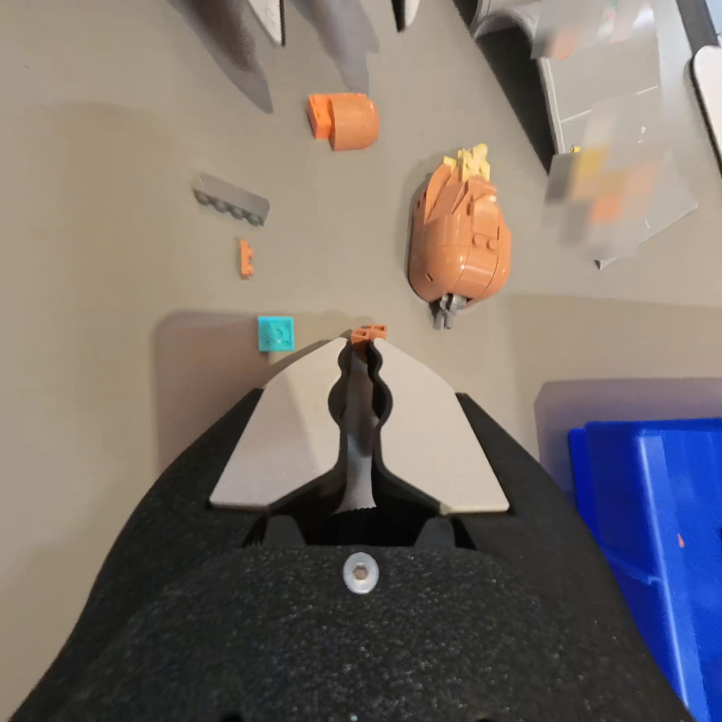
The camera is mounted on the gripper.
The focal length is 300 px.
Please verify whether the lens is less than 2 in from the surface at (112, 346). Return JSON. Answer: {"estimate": false}
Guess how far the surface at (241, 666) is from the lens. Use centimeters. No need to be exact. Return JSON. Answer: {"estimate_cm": 4}
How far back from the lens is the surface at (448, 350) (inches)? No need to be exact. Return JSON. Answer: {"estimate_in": 7}
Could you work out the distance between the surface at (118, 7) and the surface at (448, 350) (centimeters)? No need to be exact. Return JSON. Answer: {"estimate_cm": 23}
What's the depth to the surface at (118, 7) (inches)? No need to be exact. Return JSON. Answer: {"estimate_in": 6}
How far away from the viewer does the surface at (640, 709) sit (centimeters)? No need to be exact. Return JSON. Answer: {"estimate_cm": 4}
